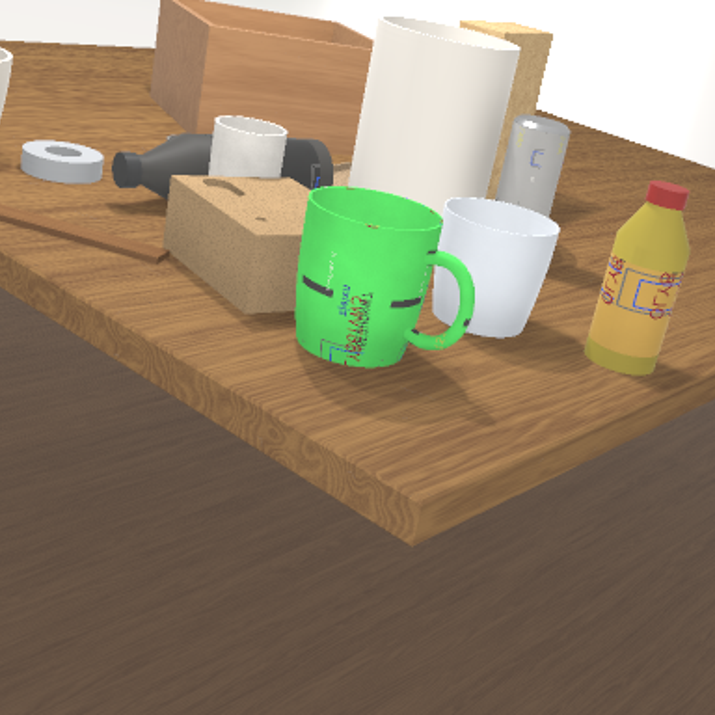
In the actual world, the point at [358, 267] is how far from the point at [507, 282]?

Around 15.6 centimeters.

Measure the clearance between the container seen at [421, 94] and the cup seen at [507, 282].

Around 13.3 centimeters.

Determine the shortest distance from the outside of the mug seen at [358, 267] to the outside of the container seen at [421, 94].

Around 23.2 centimeters.

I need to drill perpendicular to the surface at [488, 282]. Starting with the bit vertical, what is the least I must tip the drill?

Around 84°.

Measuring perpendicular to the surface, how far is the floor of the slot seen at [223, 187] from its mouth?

Around 0.6 centimeters.

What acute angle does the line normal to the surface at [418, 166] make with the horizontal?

Around 0°.

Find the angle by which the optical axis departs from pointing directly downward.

Around 67°.

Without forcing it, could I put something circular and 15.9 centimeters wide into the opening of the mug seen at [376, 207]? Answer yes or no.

No.

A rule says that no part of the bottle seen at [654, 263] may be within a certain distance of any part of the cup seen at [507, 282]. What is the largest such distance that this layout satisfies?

Around 4.3 centimeters.

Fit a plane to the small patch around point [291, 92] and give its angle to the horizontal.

Around 90°.

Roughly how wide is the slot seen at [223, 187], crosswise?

Around 2.3 centimeters.

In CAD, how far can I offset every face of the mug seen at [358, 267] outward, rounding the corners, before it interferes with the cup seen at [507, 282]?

Around 5.1 centimeters.

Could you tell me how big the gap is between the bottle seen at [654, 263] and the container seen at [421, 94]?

Around 22.3 centimeters.

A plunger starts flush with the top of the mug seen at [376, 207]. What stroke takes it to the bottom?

Around 9.4 centimeters.

